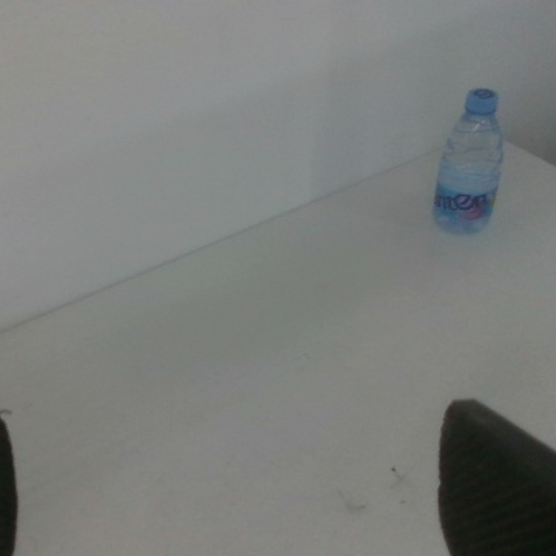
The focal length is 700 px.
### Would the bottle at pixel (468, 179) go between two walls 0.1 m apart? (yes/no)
Yes

